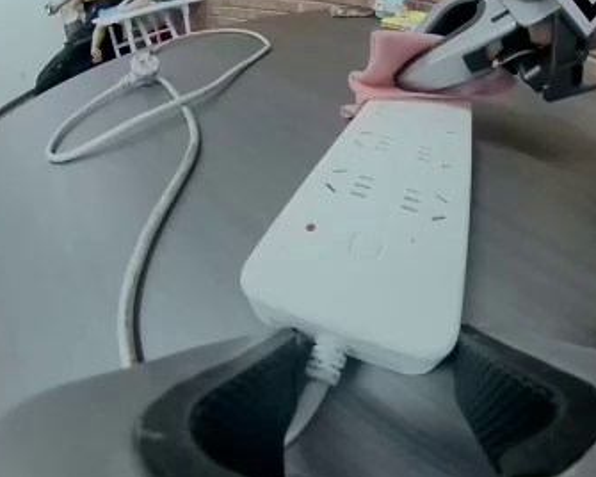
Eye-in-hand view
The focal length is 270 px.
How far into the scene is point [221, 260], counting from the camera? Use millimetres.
149 millimetres
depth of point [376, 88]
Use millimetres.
192 millimetres
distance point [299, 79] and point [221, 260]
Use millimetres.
250 millimetres
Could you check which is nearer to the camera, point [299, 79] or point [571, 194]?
point [571, 194]
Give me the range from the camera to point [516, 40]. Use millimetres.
110 millimetres
